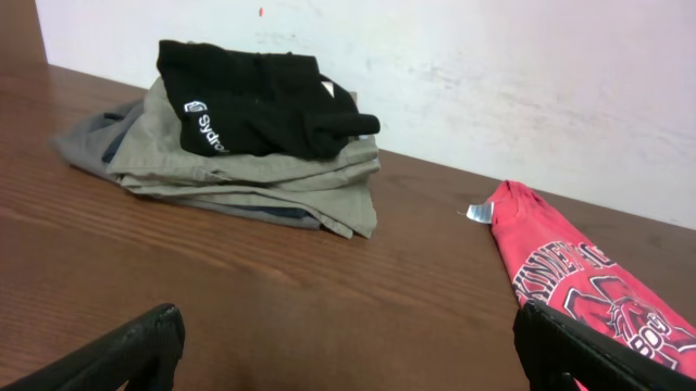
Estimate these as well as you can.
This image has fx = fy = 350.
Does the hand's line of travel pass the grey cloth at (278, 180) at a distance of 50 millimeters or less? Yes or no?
No.

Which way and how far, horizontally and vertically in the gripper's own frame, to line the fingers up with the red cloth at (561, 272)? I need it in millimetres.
242 millimeters right / 182 millimeters down.

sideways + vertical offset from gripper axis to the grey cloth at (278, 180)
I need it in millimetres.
74 millimeters left / 74 millimeters down.

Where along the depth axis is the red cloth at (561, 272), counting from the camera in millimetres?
401 millimeters.

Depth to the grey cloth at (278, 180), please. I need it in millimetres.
364 millimeters.

